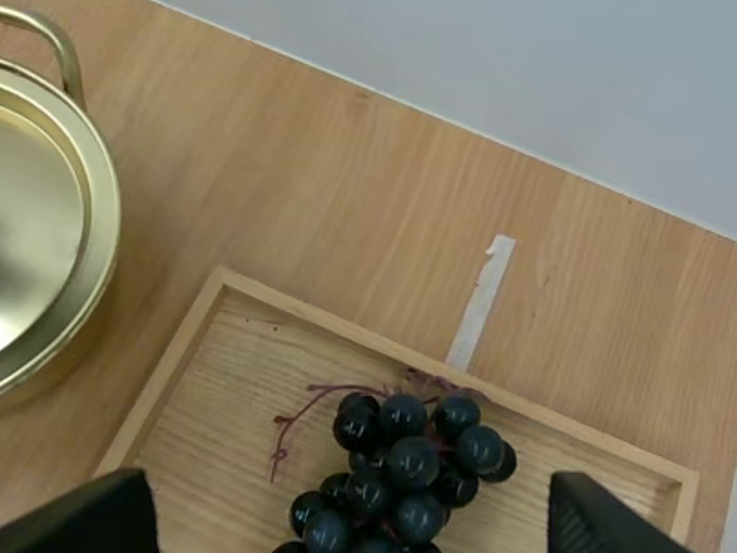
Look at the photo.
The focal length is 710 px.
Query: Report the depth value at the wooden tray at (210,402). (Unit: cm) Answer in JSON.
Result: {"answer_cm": 34.6}
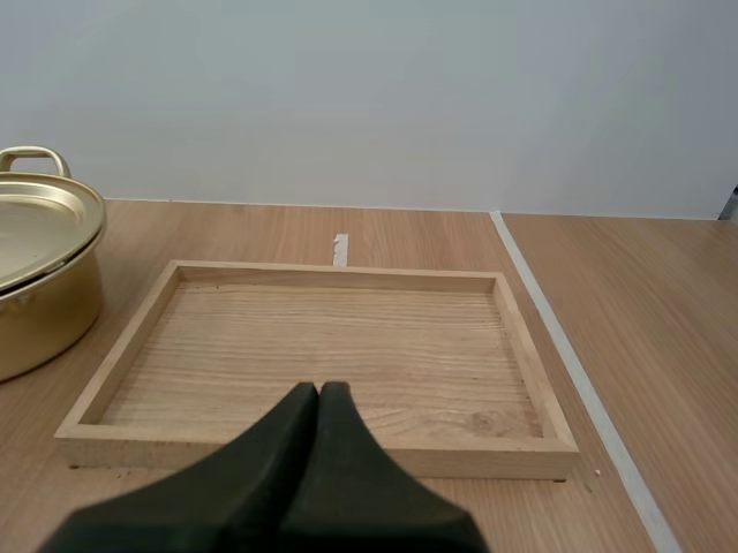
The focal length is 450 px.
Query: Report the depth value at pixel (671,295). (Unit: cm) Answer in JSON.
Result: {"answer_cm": 37.8}
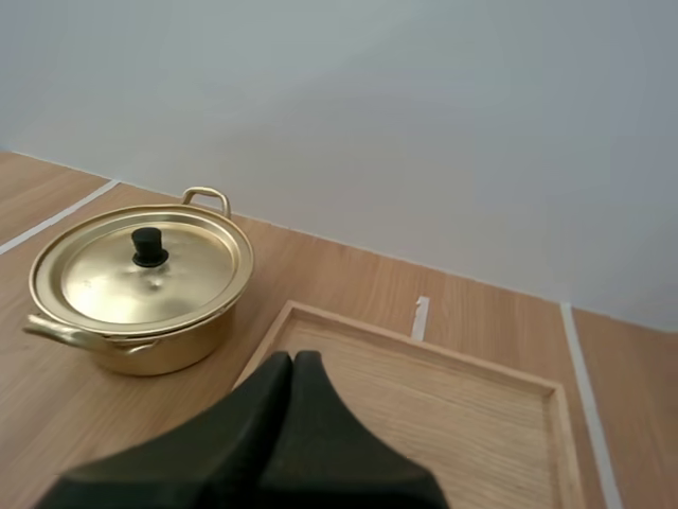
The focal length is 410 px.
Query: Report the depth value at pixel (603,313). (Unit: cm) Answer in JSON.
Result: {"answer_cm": 47.7}
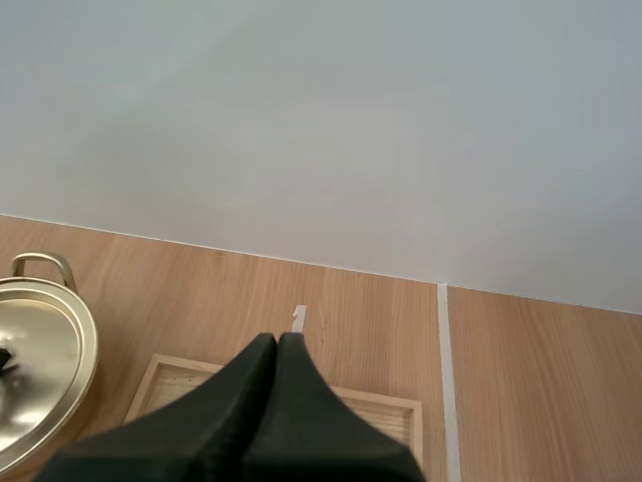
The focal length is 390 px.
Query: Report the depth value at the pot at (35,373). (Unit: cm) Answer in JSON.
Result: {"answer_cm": 30.8}
